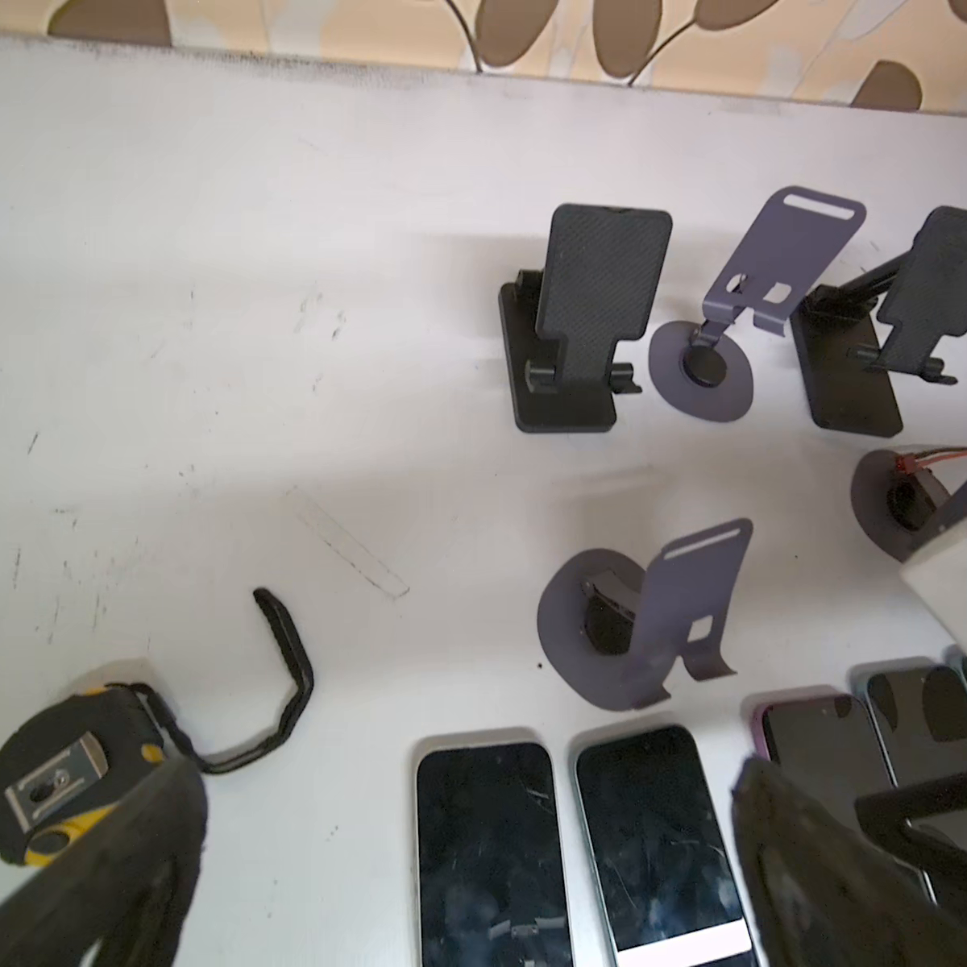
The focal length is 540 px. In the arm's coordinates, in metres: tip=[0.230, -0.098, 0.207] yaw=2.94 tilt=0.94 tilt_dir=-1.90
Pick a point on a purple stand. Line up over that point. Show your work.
Purple stand: pixel (696, 570)
Where the gripper would land: (397, 781)
Error right in the image ≈ 0.120 m
Error up in the image ≈ 0.077 m
Image right, in the arm's axes = (cos(yaw), sin(yaw)) = (cos(2.94), sin(2.94)) = (-0.980, 0.200)
Image up, in the arm's axes = (-sin(yaw), cos(yaw)) = (-0.200, -0.980)
Move = error right × image right + error up × image up = 0.120 × (-0.980, 0.200) + 0.077 × (-0.200, -0.980) = (-0.133, -0.051) m
Target = tip + move = (0.230, -0.098) + (-0.133, -0.051) = (0.097, -0.149) m
Length of the move = √((-0.133)² + (-0.051)²) = 0.142 m
Lined up before the move (within 0.02 m)? 0.142 ≥ 0.02, so no
